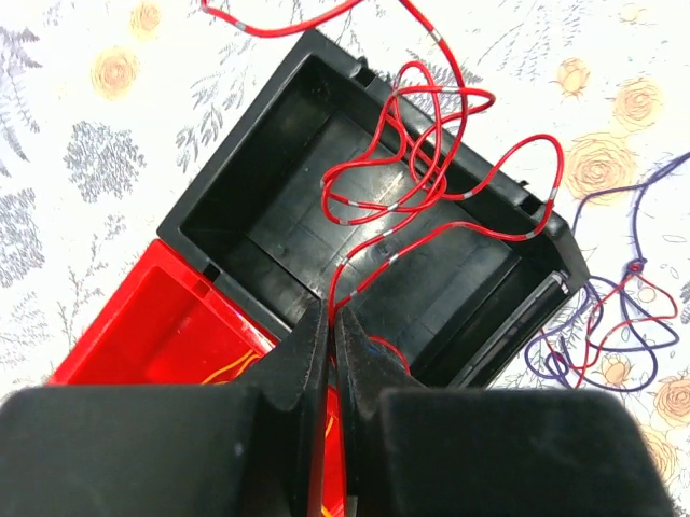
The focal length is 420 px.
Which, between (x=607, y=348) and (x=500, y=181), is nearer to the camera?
(x=500, y=181)

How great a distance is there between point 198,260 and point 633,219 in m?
0.238

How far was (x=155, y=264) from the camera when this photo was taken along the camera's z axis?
20.1cm

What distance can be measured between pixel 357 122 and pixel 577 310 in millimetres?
171

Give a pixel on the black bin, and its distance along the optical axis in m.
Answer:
(248, 162), 0.207 m

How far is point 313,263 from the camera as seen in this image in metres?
0.266

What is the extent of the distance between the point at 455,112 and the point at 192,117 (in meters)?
0.168

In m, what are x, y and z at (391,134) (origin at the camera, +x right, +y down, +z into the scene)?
(0.029, -0.067, 0.222)

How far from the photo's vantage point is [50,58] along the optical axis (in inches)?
11.45

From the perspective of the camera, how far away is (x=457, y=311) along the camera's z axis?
254 millimetres

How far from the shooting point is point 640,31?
0.770ft

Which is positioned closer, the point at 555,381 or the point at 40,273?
the point at 555,381

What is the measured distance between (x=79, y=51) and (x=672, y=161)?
0.380 m

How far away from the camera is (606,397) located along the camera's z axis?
0.034 metres

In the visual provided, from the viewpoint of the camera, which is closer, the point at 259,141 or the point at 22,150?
the point at 259,141

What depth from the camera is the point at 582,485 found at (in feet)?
0.097

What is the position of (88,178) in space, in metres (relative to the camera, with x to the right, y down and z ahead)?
(-0.172, -0.058, 0.291)

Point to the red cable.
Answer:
(415, 183)

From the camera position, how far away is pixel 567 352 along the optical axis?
0.814ft
